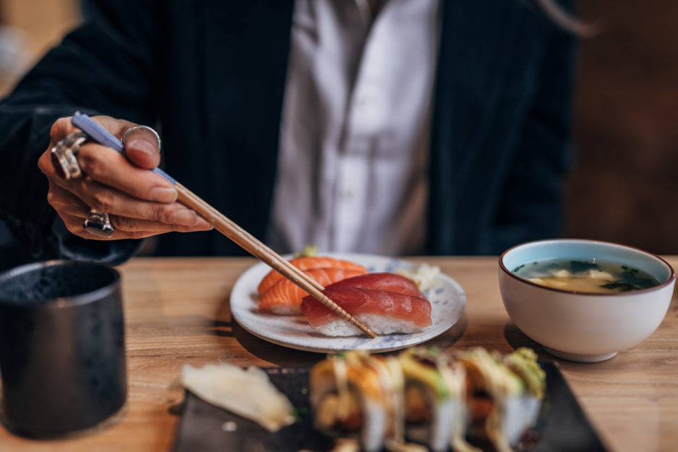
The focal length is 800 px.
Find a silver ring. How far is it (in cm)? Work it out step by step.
Position in the image: (68, 155)
Endpoints: (63, 178), (73, 133)
Apparent size = sqrt((73 - 63)^2 + (178 - 133)^2) = 46 px
Real size ≈ 2.7 cm
Depth = focal length * real size / apparent size = 800 * 2.7 / 46 = 47.0 cm
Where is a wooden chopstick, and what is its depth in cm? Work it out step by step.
Position in the image: (224, 224)
Endpoints: (73, 116), (374, 334)
Apparent size = sqrt((374 - 73)^2 + (334 - 116)^2) = 372 px
Real size ≈ 22.5 cm
Depth = focal length * real size / apparent size = 800 * 22.5 / 372 = 48.4 cm
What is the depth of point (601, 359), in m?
0.501
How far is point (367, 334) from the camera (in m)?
0.511
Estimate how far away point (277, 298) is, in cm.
54.7
